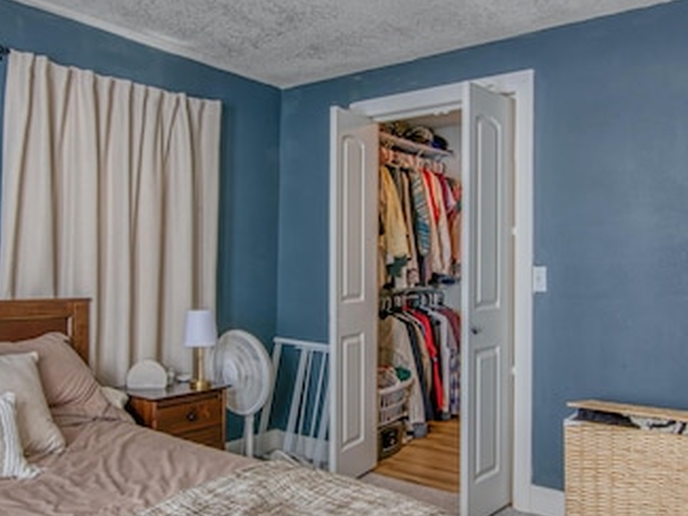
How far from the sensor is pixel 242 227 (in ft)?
13.4

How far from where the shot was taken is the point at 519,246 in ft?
10.7

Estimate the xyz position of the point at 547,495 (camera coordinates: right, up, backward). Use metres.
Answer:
(1.03, -1.21, -3.17)

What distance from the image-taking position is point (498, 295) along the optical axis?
3.28 m

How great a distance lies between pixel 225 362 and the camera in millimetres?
3456

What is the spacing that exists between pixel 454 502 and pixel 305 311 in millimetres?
1499

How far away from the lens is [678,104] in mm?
2873

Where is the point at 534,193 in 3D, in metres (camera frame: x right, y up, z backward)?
(0.98, 0.32, -3.26)

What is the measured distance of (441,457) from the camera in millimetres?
4109

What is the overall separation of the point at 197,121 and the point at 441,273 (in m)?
2.19

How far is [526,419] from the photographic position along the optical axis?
3239mm

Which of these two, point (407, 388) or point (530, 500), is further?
point (407, 388)

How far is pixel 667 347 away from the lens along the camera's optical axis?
2859 millimetres

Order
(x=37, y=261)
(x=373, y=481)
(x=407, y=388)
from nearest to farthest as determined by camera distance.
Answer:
(x=37, y=261) → (x=373, y=481) → (x=407, y=388)

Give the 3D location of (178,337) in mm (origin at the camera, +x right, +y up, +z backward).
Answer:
(-919, -448, -3541)

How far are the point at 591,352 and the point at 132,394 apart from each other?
87.4 inches

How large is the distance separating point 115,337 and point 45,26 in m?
1.52

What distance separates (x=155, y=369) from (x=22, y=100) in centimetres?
139

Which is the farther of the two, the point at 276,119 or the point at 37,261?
the point at 276,119

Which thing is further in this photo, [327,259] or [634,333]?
[327,259]

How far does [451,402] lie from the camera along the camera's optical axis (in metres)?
4.91

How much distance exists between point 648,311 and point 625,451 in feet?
2.31

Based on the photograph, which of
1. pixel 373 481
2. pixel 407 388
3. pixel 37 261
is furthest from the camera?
pixel 407 388
